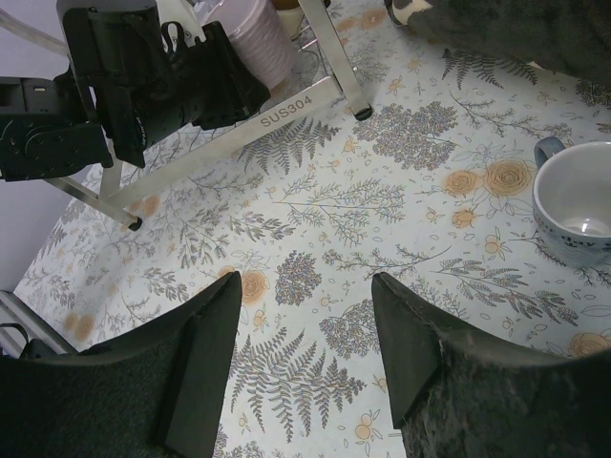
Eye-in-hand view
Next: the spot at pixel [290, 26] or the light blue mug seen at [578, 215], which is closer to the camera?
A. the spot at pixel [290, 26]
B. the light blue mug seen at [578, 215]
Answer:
B. the light blue mug seen at [578, 215]
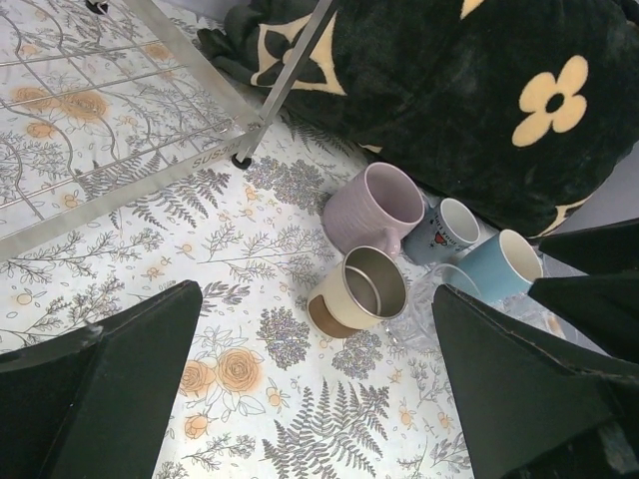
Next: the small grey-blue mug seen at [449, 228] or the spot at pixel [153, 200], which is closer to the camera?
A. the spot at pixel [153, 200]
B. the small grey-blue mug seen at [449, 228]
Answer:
A. the spot at pixel [153, 200]
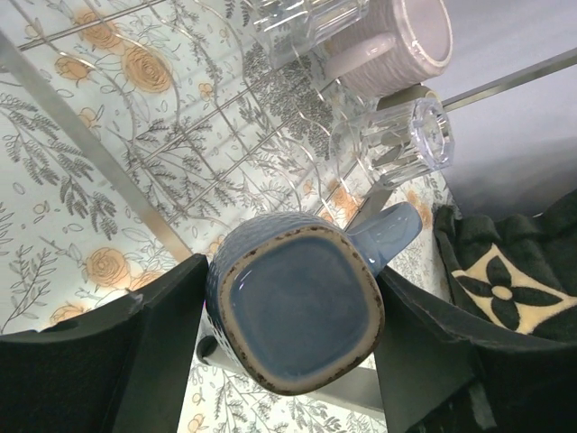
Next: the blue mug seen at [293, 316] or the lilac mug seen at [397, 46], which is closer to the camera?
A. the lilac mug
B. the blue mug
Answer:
B. the blue mug
